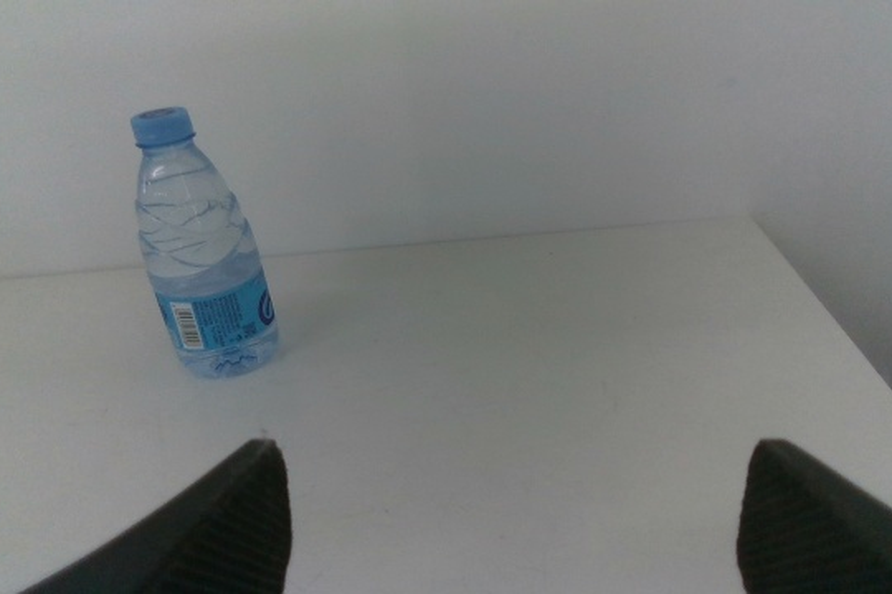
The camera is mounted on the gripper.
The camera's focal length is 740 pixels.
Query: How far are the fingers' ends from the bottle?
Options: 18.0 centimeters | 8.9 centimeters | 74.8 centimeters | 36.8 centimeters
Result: 36.8 centimeters
